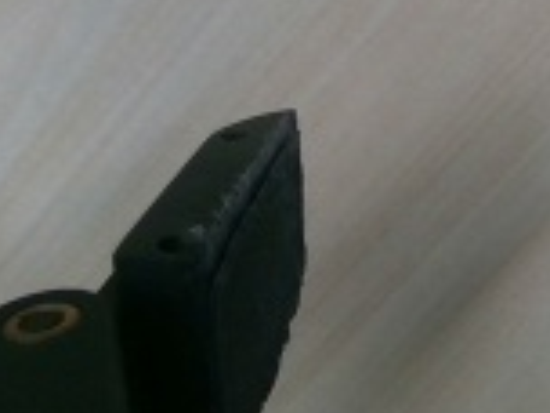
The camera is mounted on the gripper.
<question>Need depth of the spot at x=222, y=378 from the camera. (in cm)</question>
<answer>Approximately 7.6 cm.</answer>
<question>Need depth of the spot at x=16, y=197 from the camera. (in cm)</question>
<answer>Approximately 16.7 cm.</answer>
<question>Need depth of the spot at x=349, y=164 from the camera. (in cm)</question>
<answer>Approximately 15.3 cm.</answer>
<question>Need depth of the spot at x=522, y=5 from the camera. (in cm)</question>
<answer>Approximately 14.3 cm.</answer>
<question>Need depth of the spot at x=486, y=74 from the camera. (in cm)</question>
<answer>Approximately 14.6 cm.</answer>
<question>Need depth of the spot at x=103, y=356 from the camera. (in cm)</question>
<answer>Approximately 6.9 cm.</answer>
